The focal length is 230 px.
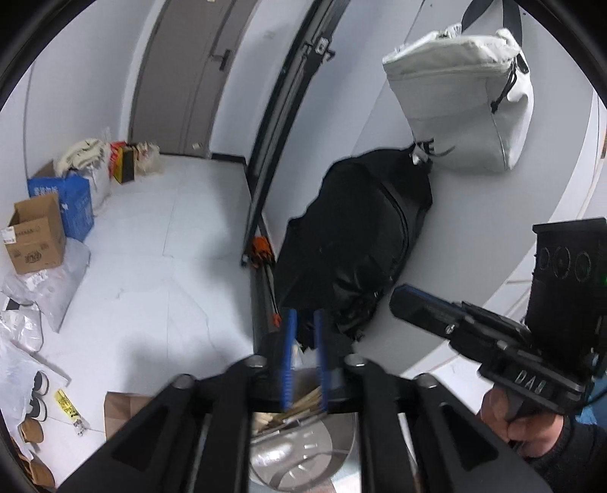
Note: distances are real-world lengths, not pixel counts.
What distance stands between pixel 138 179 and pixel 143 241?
0.717 metres

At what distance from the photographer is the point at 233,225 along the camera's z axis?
1.277 metres

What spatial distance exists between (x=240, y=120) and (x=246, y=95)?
0.240 m

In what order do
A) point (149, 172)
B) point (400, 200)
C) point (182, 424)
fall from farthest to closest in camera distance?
point (149, 172) → point (400, 200) → point (182, 424)

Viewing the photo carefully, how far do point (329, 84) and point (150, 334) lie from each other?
1.141 metres

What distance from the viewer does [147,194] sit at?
1196mm

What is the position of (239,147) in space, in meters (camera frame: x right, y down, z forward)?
(-0.593, -1.050, 1.978)

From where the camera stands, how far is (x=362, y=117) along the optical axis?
577 mm

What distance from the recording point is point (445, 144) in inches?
9.63

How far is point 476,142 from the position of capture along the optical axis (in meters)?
0.215

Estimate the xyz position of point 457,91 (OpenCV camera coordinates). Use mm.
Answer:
(171, -184, 164)

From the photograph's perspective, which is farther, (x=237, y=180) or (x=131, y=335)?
(x=237, y=180)

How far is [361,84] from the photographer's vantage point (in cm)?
56.9

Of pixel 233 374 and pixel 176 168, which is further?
pixel 176 168

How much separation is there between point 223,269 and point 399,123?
34.81 inches

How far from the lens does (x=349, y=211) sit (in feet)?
1.262

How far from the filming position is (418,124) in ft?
0.777

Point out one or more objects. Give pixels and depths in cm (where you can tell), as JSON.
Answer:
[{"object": "metal container", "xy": [304, 459]}, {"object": "black backpack", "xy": [353, 243], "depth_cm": 37.3}, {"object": "white bag", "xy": [463, 99], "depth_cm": 16.9}]
